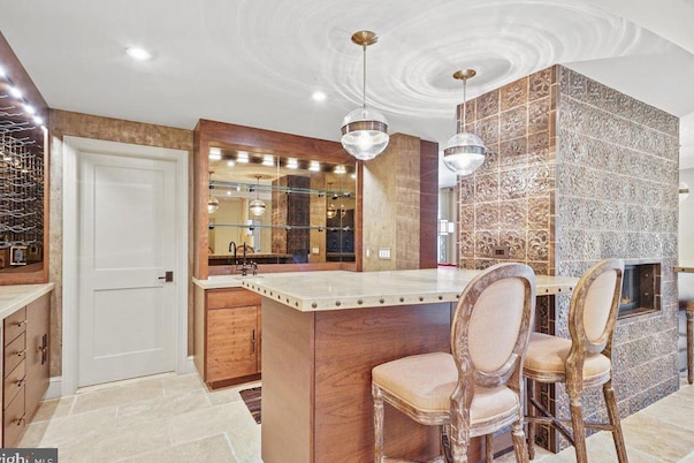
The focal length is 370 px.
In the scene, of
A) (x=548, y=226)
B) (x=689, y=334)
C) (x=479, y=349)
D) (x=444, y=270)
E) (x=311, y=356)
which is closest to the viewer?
(x=479, y=349)

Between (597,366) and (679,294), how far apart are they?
9.06 feet

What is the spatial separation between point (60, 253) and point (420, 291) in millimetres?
3160

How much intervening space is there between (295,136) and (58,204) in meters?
2.20

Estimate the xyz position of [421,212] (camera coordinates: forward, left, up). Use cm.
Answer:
(407, -83, 21)

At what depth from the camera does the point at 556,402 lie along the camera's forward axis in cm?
228

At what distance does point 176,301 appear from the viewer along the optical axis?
3638mm

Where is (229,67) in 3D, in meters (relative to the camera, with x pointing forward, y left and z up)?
(2.36, 0.76, 1.06)

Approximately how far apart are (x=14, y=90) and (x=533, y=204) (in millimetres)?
3413

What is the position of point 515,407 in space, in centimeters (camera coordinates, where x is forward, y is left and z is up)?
(138, -63, -66)

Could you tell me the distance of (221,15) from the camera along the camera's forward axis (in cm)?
182

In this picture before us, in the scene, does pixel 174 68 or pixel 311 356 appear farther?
pixel 174 68

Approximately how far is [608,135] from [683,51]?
620 millimetres

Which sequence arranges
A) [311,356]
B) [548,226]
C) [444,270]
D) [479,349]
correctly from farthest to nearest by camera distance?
1. [444,270]
2. [548,226]
3. [311,356]
4. [479,349]

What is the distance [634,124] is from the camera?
2885 mm

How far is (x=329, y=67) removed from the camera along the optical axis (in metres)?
2.35

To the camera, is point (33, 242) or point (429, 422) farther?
point (33, 242)

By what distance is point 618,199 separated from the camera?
2740mm

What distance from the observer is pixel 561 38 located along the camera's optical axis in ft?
6.66

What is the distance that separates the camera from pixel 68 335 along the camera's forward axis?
314 centimetres

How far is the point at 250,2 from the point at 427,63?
1.15 meters

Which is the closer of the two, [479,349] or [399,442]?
[479,349]

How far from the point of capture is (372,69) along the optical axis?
2.40 metres
